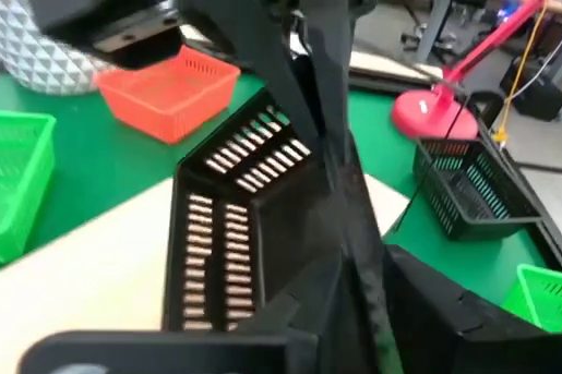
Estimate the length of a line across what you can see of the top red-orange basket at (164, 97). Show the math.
Physical size ≈ 16.0 cm
Edges: (114, 115), (237, 76)
Size in pixels = sqrt((237 - 114)^2 + (115 - 76)^2) = 129 px
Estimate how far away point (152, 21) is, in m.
0.153
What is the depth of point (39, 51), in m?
0.417
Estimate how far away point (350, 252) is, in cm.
10.9
